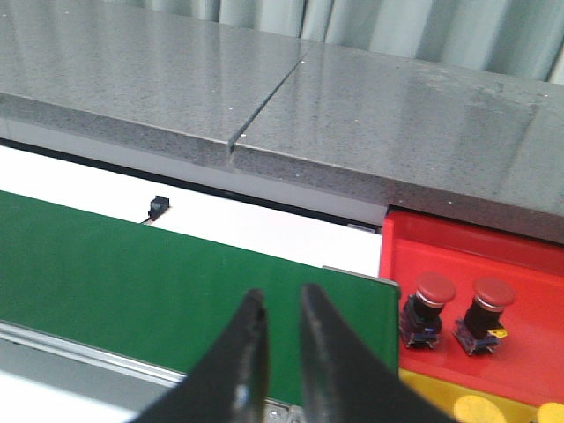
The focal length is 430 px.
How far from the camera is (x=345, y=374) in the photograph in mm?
74

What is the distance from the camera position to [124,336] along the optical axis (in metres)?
0.34

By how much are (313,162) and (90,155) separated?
0.34m

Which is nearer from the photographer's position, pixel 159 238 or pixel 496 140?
pixel 159 238

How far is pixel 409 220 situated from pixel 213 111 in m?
0.33

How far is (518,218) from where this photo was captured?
0.54 m

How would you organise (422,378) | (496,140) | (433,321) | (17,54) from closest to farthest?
1. (422,378)
2. (433,321)
3. (496,140)
4. (17,54)

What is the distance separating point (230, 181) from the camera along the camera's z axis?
0.62 m

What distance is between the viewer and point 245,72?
826mm

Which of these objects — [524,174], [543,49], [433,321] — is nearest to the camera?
[433,321]

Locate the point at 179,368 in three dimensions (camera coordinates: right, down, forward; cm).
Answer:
(-7.5, 12.5, 32.5)

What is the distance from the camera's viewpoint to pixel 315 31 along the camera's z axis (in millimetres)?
1096

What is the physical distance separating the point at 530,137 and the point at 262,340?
2.542ft

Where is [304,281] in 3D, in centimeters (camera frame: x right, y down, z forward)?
(2.4, 7.7, 41.8)

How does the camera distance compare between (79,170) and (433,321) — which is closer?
(433,321)

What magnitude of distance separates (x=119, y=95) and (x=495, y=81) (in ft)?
2.63

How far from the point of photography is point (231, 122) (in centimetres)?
63.1

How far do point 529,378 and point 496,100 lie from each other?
601 mm

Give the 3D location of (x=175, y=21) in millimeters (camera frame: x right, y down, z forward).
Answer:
(-258, -447, 1087)

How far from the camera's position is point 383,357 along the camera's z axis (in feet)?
1.17

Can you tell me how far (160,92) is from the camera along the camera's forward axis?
695 mm

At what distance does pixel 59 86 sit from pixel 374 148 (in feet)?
1.57

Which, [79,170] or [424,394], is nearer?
[424,394]
